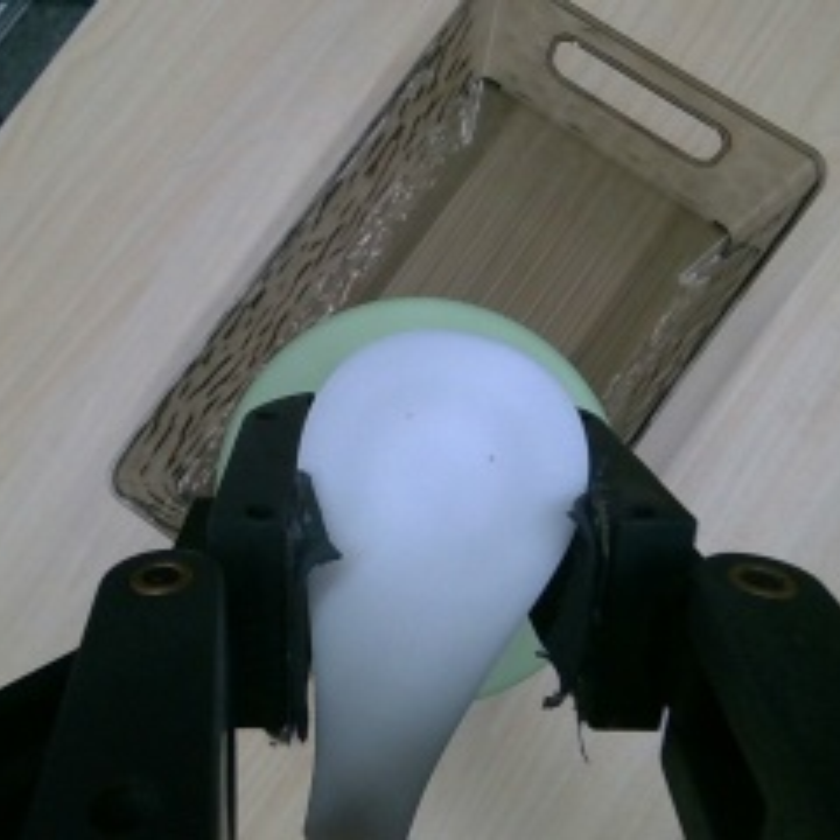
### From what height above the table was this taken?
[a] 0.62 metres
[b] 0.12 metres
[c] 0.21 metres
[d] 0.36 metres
d

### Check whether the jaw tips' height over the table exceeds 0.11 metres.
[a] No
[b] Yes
b

